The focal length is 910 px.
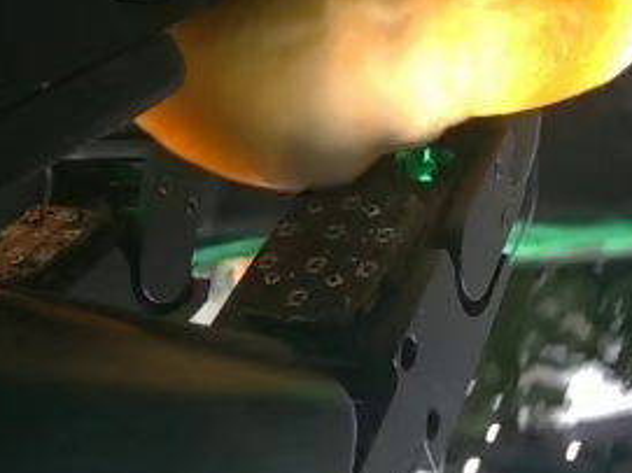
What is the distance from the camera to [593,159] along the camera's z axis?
0.983 m

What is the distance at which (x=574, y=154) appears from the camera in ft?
3.204

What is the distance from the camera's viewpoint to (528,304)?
14.342 ft

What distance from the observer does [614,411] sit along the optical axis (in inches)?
178.00

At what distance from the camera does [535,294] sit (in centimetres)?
437.5

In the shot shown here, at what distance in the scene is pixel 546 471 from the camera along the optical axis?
21.721 ft

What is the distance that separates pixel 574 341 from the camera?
14.534 ft
